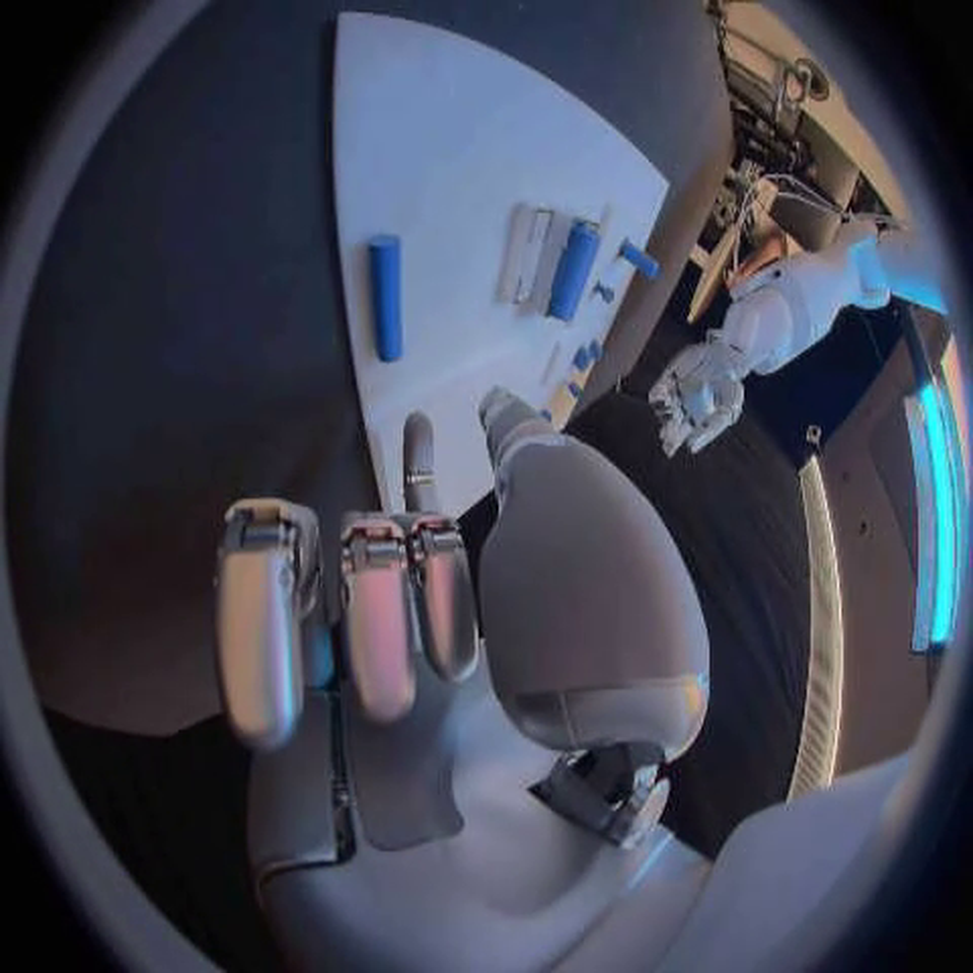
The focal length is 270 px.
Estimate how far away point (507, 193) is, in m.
0.12
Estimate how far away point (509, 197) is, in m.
0.13
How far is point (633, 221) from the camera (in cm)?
21.6
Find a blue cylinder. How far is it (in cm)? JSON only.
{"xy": [384, 252], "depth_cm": 9.1}
